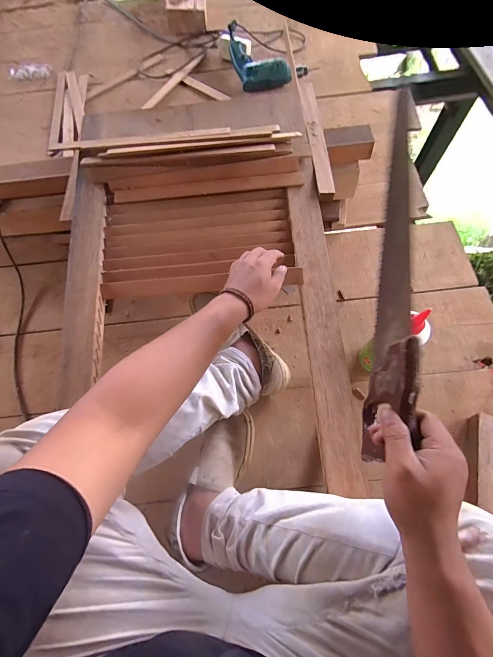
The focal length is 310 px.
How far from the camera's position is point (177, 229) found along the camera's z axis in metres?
0.617

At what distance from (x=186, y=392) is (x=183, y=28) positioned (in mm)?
1355

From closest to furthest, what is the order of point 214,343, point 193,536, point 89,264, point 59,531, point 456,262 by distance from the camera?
point 59,531, point 214,343, point 193,536, point 89,264, point 456,262

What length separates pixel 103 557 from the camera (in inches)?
14.10

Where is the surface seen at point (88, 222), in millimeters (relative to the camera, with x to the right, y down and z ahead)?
(-317, -213, 618)

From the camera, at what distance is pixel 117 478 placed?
0.884ft

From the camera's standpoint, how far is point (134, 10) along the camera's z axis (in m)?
1.200

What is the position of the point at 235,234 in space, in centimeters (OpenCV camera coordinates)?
(-2.2, -19.0, 61.8)

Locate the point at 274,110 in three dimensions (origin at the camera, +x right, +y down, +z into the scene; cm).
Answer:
(6.3, -48.9, 69.0)

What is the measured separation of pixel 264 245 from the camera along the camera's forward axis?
1.995ft

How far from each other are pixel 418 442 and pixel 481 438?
381 millimetres

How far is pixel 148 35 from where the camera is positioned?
3.829ft

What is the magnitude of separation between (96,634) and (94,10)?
1.869 metres

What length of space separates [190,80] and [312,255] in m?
0.895

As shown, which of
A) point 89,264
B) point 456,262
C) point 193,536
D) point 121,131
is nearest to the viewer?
point 193,536

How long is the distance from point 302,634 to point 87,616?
0.240 meters

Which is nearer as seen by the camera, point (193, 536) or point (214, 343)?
point (214, 343)

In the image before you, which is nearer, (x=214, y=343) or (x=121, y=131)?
(x=214, y=343)

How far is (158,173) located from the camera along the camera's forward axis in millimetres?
620

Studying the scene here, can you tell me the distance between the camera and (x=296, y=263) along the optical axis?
1.928 ft

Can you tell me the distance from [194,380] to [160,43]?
1390 mm

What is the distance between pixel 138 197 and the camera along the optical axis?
0.638 m

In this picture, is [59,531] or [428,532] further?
[428,532]
